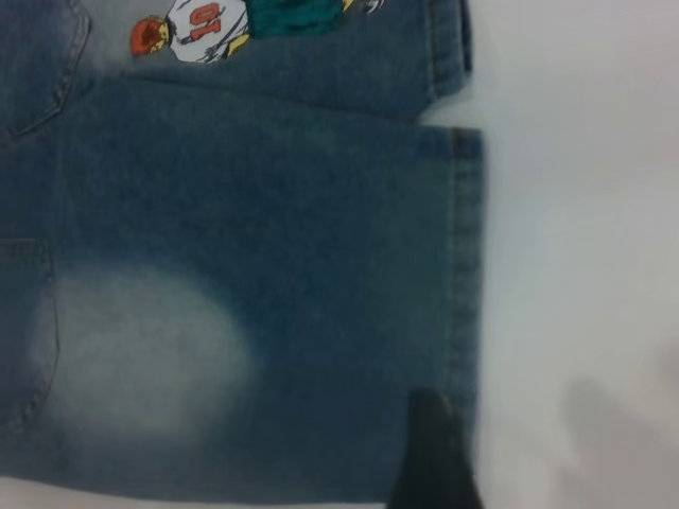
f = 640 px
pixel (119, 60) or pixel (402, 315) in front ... Pixel (402, 315).
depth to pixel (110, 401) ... 37 centimeters.
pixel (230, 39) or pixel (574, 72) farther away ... Pixel (230, 39).
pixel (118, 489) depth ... 36 centimeters.
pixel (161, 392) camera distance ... 36 centimeters.
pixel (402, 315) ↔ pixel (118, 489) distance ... 19 centimeters.
